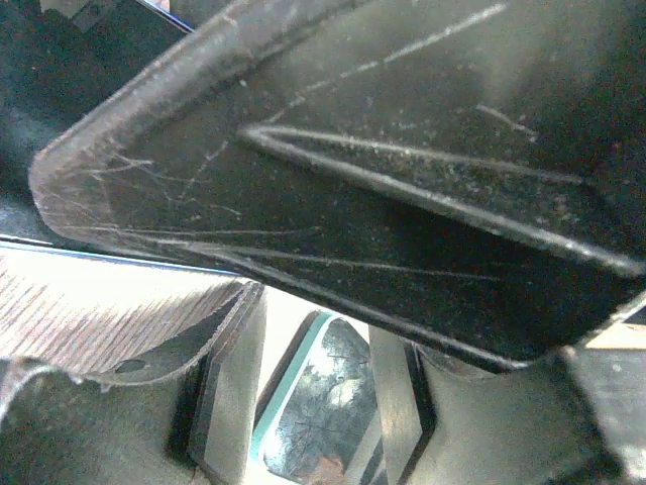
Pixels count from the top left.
Measured from the camera, the spot at pixel <208, 319> sits behind the spot at pixel <214, 97> by 6.3 centimetres.
Between the spot at pixel <253, 463> and the spot at pixel <214, 97>, the distance is 14.6 centimetres.
Straight-line distance, the spot at pixel <137, 306> to the spot at pixel <50, 408>: 9.0 centimetres.
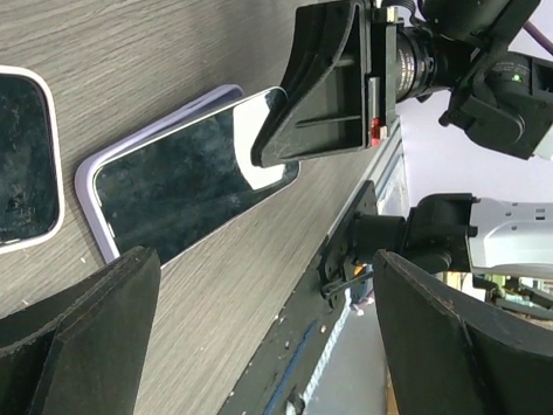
Measured from the camera, the spot at pixel <265, 9> sits behind the spot at pixel <426, 15> by 5.2 centimetres.
Between the spot at pixel <385, 408> and the spot at pixel <531, 85>, the distance is 58.6 centimetres.
Straight-line distance, the spot at pixel <265, 9> to the spot at pixel <455, 319>: 35.8 centimetres.
